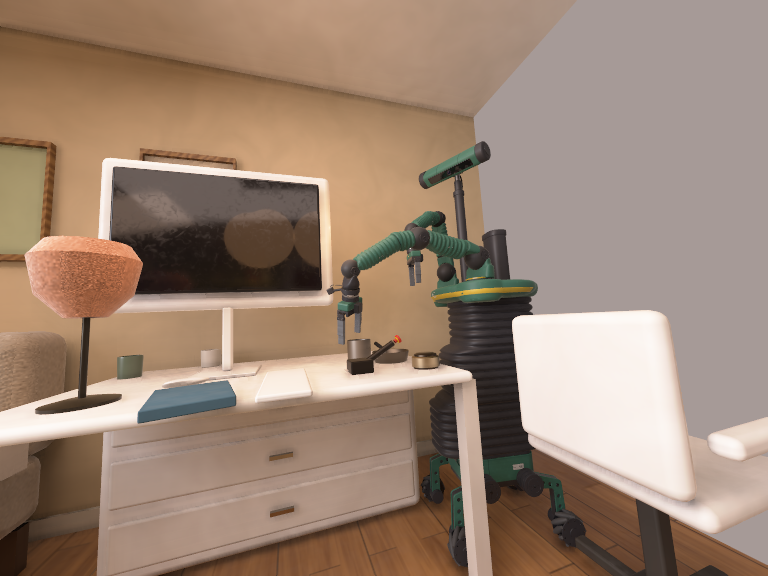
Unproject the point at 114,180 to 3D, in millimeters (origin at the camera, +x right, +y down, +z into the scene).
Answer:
(-1110, -443, 1194)

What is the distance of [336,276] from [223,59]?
1581 millimetres

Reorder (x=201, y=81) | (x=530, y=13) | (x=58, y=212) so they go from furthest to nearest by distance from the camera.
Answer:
1. (x=201, y=81)
2. (x=530, y=13)
3. (x=58, y=212)

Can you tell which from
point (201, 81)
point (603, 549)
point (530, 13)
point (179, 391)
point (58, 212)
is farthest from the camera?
point (201, 81)

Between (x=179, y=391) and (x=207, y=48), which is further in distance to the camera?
(x=207, y=48)

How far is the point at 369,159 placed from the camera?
2.209 metres

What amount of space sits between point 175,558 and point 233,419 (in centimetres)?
54.0

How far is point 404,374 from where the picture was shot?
105.9 centimetres

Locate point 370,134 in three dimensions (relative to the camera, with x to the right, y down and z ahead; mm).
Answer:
(-104, -1184, 2238)

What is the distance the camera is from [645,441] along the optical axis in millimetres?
685

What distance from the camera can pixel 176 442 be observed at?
1205 mm

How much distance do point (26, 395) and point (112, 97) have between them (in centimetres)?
167.9

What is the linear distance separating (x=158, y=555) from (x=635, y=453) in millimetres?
1684

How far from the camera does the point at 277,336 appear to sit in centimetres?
185.8

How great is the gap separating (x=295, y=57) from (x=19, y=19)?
1.446 m

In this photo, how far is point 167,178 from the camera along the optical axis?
1.255m

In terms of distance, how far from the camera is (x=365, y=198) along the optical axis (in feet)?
7.087

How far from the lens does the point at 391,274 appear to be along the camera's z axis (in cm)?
215.0

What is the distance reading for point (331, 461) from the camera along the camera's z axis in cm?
137.2

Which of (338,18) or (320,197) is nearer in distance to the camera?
(320,197)

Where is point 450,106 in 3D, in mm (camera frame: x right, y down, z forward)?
(555, -1516, 2422)

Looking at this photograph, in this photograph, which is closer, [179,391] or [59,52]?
[179,391]

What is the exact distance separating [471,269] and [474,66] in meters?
1.664
